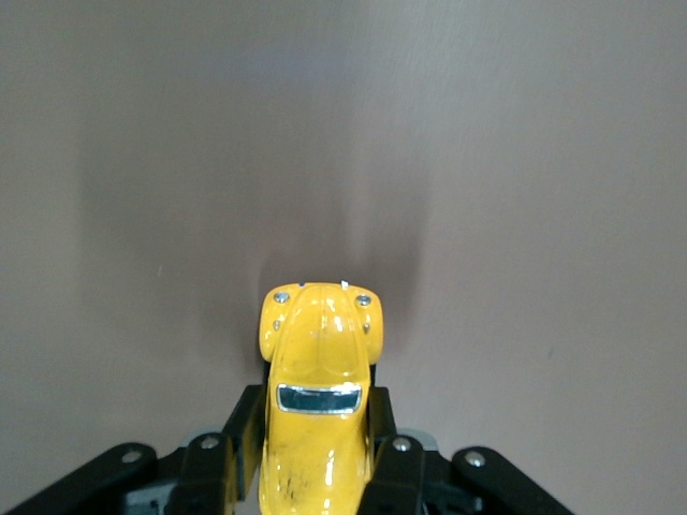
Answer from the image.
- At what distance from the camera does the point at (318, 18) appear?
- 16.3 cm
- At what distance from the camera does the point at (128, 446) appear?
- 11.3 cm
- At what distance from the camera does the point at (193, 276) appear?
- 17.1 cm
- At what distance from the camera does the point at (156, 193) appear?
- 16.8 cm
- At what distance from the camera does the point at (288, 477) appear?
- 13.6 cm
- At what distance from the camera does the point at (516, 208) appear?
- 17.2 cm
- If I'm looking through this camera, how far away is the point at (20, 102)?
- 16.3 cm
- Distance between the point at (516, 208) and the point at (288, 477) please
- 13.4 cm
